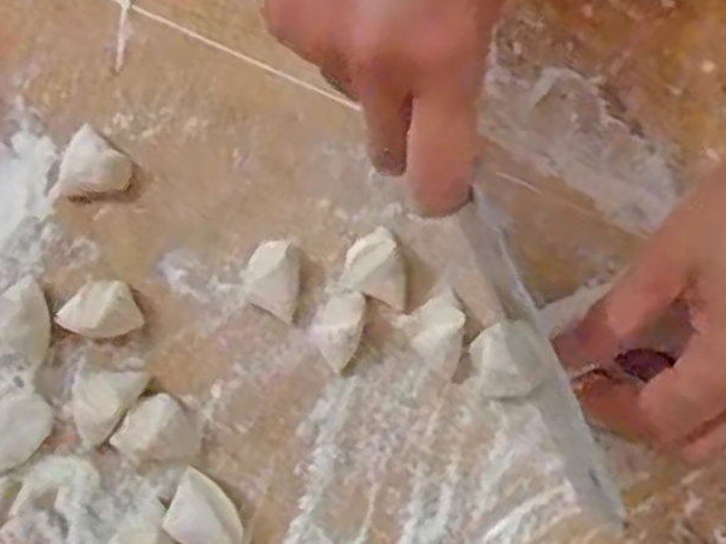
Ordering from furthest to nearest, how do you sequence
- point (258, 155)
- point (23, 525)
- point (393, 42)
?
point (258, 155)
point (23, 525)
point (393, 42)

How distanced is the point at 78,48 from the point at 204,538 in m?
0.22

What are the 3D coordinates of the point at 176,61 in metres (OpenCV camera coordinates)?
(-0.085, -0.095, 0.393)

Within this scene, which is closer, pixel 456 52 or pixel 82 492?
pixel 456 52

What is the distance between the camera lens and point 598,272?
1.259 ft

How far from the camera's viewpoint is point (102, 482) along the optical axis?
357 millimetres

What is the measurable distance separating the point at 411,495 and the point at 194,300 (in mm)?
122

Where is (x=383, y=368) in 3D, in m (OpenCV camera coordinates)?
(0.009, 0.041, 0.372)

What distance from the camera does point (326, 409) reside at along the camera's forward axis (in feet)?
1.20

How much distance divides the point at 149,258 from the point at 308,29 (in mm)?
144

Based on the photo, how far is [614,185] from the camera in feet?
1.29

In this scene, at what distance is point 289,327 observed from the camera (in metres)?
0.37

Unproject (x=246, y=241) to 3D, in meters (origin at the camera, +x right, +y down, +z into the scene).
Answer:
(-0.051, -0.013, 0.379)

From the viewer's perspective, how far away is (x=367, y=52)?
264 millimetres

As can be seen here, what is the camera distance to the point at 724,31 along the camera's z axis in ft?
1.35

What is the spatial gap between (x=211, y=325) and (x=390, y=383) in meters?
0.08

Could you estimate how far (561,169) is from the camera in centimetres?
39.6

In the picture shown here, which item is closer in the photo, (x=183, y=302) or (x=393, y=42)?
(x=393, y=42)

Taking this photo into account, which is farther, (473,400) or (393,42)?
(473,400)

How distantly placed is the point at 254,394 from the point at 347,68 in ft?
0.51

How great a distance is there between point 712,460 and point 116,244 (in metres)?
0.27

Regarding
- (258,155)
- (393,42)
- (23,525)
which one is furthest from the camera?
(258,155)

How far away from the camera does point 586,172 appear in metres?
0.40
